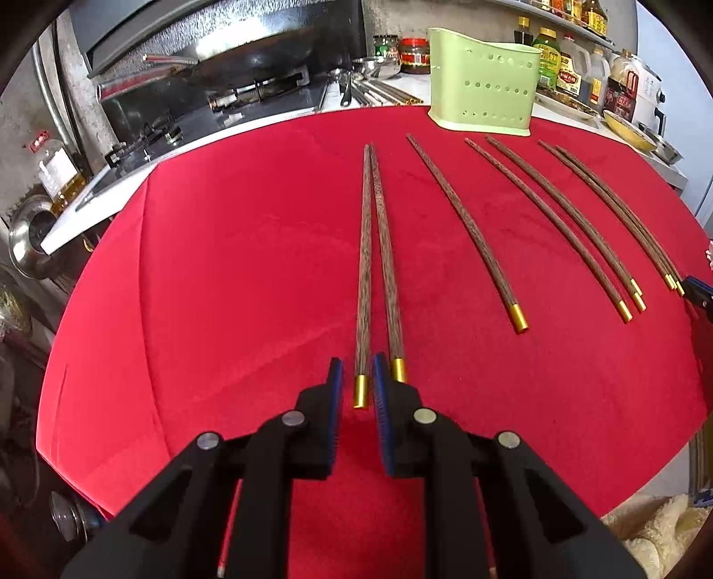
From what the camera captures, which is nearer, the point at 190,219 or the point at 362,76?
the point at 190,219

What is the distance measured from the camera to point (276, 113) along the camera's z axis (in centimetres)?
37.8

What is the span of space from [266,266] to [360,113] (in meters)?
0.299

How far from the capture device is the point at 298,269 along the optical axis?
6.84 inches

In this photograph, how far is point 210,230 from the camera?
213 mm

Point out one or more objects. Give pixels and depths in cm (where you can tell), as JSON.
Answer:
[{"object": "red cloth", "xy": [222, 275], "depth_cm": 18.0}, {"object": "green perforated utensil holder", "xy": [482, 96], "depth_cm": 23.9}, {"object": "pan", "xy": [250, 58]}]

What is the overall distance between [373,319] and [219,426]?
4.02 inches

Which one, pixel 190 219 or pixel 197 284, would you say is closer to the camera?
pixel 197 284

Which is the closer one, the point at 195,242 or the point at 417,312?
the point at 417,312

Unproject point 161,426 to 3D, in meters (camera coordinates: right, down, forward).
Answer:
(-0.115, 0.075, 0.120)

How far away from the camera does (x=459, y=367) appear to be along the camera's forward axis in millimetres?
127

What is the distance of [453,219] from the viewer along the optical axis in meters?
0.186

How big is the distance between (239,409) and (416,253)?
139 millimetres

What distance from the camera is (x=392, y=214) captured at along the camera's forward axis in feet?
0.639

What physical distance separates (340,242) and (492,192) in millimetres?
140

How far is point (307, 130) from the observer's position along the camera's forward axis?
311 millimetres

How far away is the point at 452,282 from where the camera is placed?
0.511ft

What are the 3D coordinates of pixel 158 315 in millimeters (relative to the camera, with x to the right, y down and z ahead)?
(-147, 12, 167)
